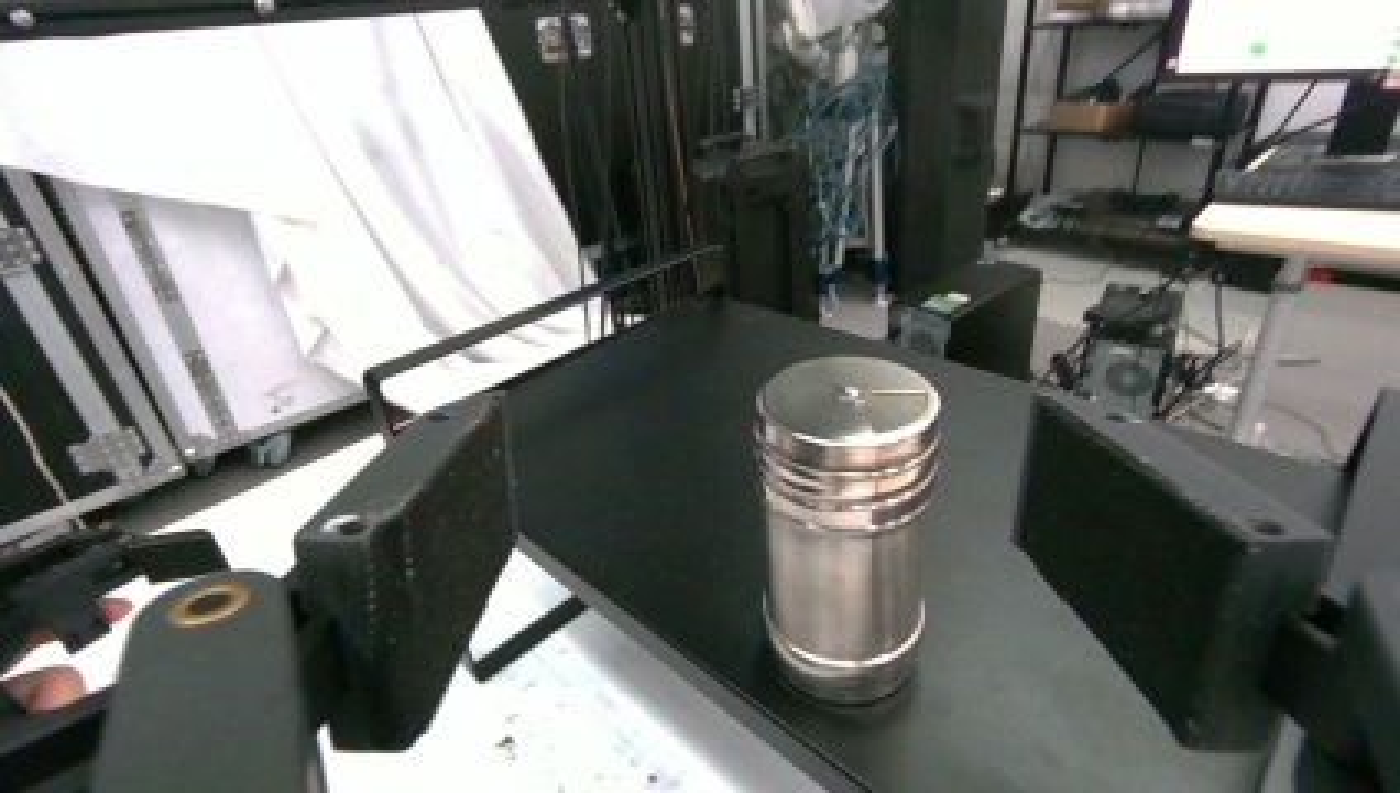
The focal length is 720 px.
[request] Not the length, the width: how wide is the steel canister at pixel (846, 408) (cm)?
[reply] 3.5 cm
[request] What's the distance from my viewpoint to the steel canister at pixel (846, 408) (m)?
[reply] Looks like 0.155 m.
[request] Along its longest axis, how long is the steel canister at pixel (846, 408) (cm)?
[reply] About 8.5 cm.
